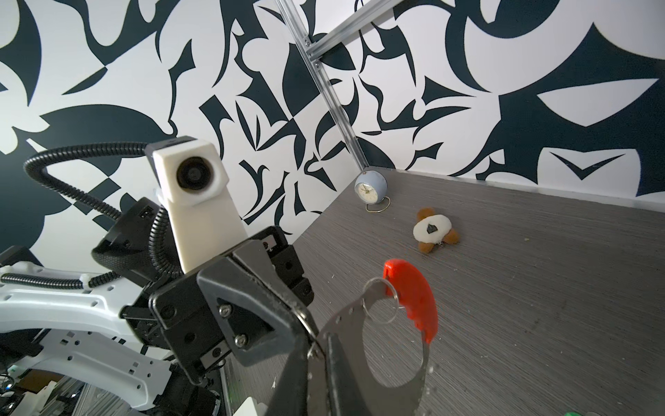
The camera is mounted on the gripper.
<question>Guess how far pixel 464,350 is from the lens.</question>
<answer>Pixel 464,350 sits about 13.6 inches away.</answer>
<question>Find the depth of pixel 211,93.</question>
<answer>Somewhere near 25.4 inches.</answer>
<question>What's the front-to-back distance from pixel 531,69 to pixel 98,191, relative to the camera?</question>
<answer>That's about 7.9 inches.</answer>
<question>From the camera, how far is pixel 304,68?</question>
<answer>It's about 29.7 inches away.</answer>
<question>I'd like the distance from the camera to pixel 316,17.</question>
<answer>Close to 25.1 inches.</answer>
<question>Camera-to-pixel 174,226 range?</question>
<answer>Looks like 5.6 inches.</answer>
